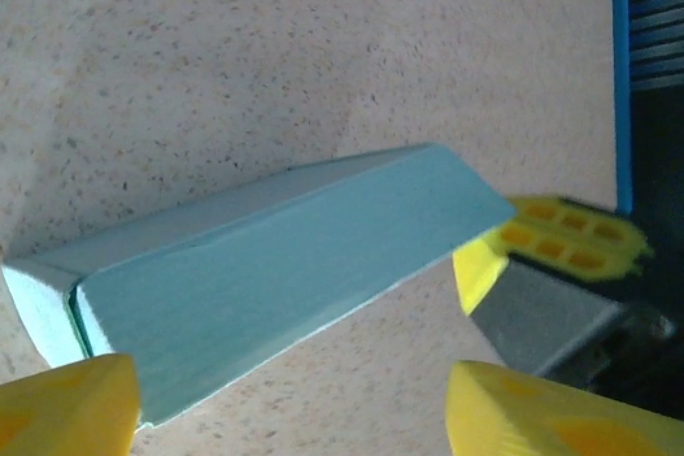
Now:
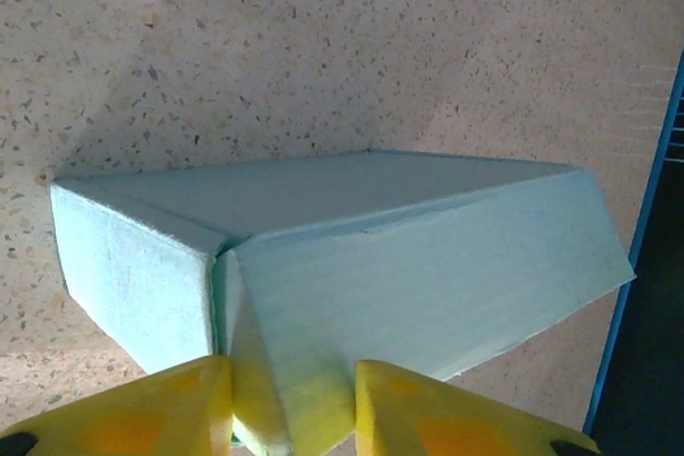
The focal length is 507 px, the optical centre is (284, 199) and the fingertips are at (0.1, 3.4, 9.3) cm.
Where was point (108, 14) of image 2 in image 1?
[21, 107]
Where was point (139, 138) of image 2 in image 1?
[73, 197]
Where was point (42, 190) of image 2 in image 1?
[0, 258]
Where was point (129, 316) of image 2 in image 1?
[59, 348]
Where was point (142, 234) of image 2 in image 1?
[41, 289]
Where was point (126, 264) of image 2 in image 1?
[45, 312]
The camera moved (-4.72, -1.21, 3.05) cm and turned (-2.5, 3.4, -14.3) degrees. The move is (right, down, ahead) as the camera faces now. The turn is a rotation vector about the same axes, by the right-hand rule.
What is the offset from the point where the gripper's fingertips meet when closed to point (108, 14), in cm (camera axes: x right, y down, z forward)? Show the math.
Match in image 1: (21, 107)
Lens distortion: small
Corrected for the turn = (21, 107) rotated by (2.5, -3.4, 14.3) degrees = (14, 12)
Disparity in x = 14 - 108 = -94 px
Pixels from centre = 14 - 284 = -270 px
Depth = (focal length * move right - pixels from centre * move ahead) / disparity = (507 * (-4.72) - (-270) * 3.05) / (-94) = (-2393.04 - (-823.5)) / (-94) = -1569.54 / (-94) = 16.7 cm
Right of the camera = (x - centre x) * depth / focal length = (108 - 284) * 16.7 / 507 = -5.8 cm
Down from the camera = (y - centre y) * depth / focal length = (14 - 199) * 16.7 / 507 = -6.1 cm
From the fingertips = (right, down, depth) - fingertips = (-5.8, -6.1, 16.7) - (0.1, 3.4, 9.3) = (-5.9, -9.5, 7.4) cm
Between the fingers? no
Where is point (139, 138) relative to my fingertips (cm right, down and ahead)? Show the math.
Match in image 1: (73, 197)
Lens distortion: small
Corrected for the turn = (73, 197) rotated by (2.5, -3.4, 14.3) degrees = (46, 117)
Disparity in x = 46 - 139 = -93 px
Pixels from centre = 46 - 284 = -238 px
Depth = (focal length * move right - pixels from centre * move ahead) / disparity = (507 * (-4.72) - (-238) * 3.05) / (-93) = (-2393.04 - (-725.9)) / (-93) = -1667.14 / (-93) = 17.9 cm
Right of the camera = (x - centre x) * depth / focal length = (139 - 284) * 17.9 / 507 = -5.1 cm
Down from the camera = (y - centre y) * depth / focal length = (138 - 199) * 17.9 / 507 = -2.2 cm
From the fingertips = (right, down, depth) - fingertips = (-5.1, -2.2, 17.9) - (0.1, 3.4, 9.3) = (-5.2, -5.6, 8.6) cm
Between the fingers? no
